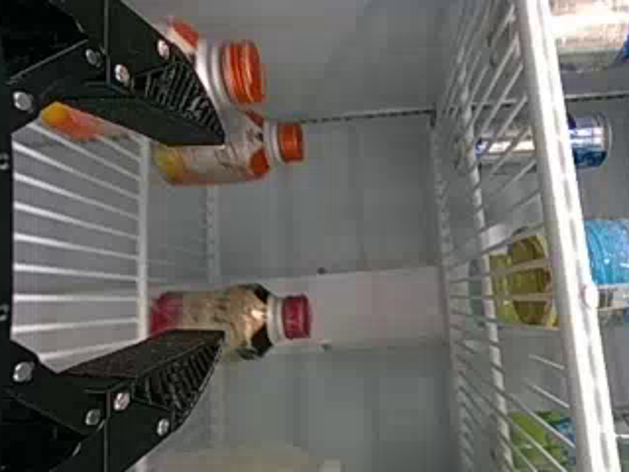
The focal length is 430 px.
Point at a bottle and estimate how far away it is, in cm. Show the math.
Location: (264, 144)
Opposite edges: (153, 153), (304, 140)
Size in the image = sqrt((304 - 153)^2 + (153 - 140)^2) = 152 px
Real size ≈ 13.3 cm
Distance from the camera = focal length * real size / size in the image = 430 * 13.3 / 152 = 37.6 cm
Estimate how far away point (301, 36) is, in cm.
37.0
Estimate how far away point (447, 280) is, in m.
0.499
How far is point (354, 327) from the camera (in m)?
0.510
